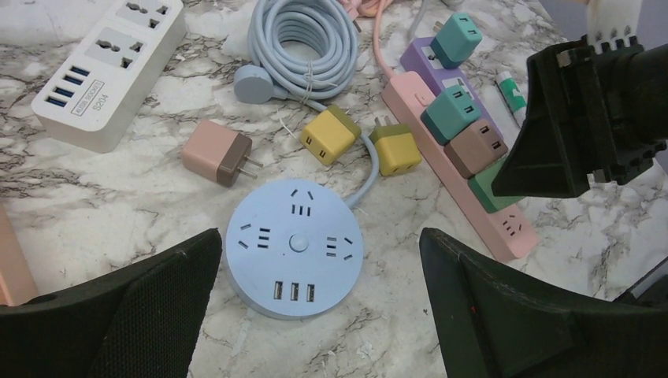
Q1. If the image were rotated 180 degrees, which side of the brown adapter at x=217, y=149 would the white power strip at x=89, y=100 be on, left or right?
A1. Right.

Q2. If the white power strip is pushed straight away from the brown adapter, which way does the white power strip slide in the image, left or right?
A2. Left.

Q3. As the wrist camera sees it, which direction, left or right, brings the gripper toward contact with the green cube at x=495, y=204?
A3. Right.

Q4. If the items were numbered upward starting from the bottom of the picture, which of the white power strip or the green cube at x=495, y=204 gets the larger number?
A4. The white power strip.

